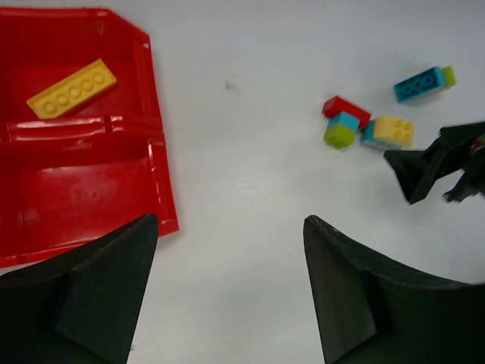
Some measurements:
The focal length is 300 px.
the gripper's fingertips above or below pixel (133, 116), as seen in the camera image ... below
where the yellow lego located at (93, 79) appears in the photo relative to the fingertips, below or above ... above
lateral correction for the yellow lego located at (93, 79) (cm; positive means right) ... -16.9
